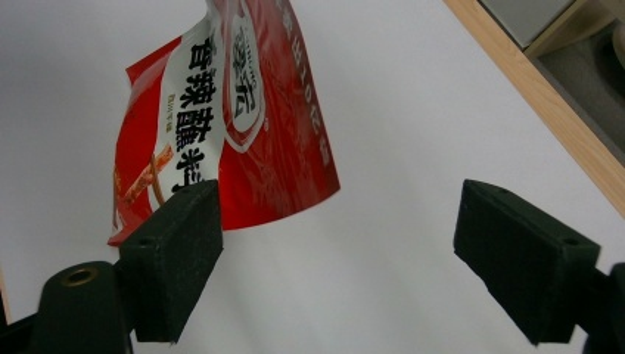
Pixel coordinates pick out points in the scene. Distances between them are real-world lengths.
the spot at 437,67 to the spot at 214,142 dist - 29.1 centimeters.
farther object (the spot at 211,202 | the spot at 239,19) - The spot at 239,19.
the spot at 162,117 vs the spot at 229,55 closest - The spot at 229,55.
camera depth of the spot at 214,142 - 16.8 centimeters.
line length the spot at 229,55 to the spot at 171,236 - 11.7 centimeters.
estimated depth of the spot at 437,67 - 36.0 centimeters.
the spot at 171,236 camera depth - 6.8 centimeters.
